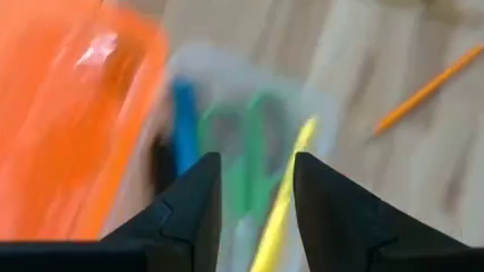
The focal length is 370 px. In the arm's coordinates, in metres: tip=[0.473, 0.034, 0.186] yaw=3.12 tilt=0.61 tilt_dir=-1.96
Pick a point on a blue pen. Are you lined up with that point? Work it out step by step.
Blue pen: pixel (185, 117)
Where the gripper would land if it went straight down: (187, 184)
Gap right in the image ≈ -0.005 m
Gap up in the image ≈ 0.048 m
Image right, in the arm's axes = (cos(yaw), sin(yaw)) = (cos(3.12), sin(3.12)) = (-1.000, 0.022)
Image up, in the arm's axes = (-sin(yaw), cos(yaw)) = (-0.022, -1.000)
Move = gap right × image right + gap up × image up = -0.005 × (-1.000, 0.022) + 0.048 × (-0.022, -1.000) = (0.004, -0.048) m
New position = tip + move = (0.473, 0.034) + (0.004, -0.048) = (0.477, -0.014) m
Distance to move = √(0.004² + (-0.048)²) = 0.048 m
Lined up (within 0.02 m)? 0.048 ≥ 0.02, so no
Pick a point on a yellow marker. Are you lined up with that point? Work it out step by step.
Yellow marker: pixel (276, 224)
Where the gripper would land if it went straight down: (187, 184)
Gap right in the image ≈ 0.067 m
Gap up in the image ≈ -0.031 m
Image right, in the arm's axes = (cos(yaw), sin(yaw)) = (cos(3.12), sin(3.12)) = (-1.000, 0.022)
Image up, in the arm's axes = (-sin(yaw), cos(yaw)) = (-0.022, -1.000)
Move = gap right × image right + gap up × image up = 0.067 × (-1.000, 0.022) + (-0.031) × (-0.022, -1.000) = (-0.066, 0.032) m
New position = tip + move = (0.473, 0.034) + (-0.066, 0.032) = (0.407, 0.066) m
Distance to move = √((-0.066)² + 0.032²) = 0.073 m
Lined up (within 0.02 m)? 0.073 ≥ 0.02, so no
